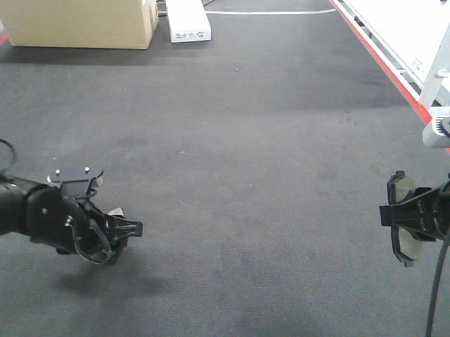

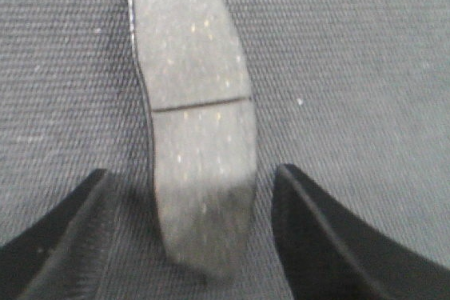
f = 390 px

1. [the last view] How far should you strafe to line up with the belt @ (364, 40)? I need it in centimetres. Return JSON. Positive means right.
{"right_cm": 7.1}
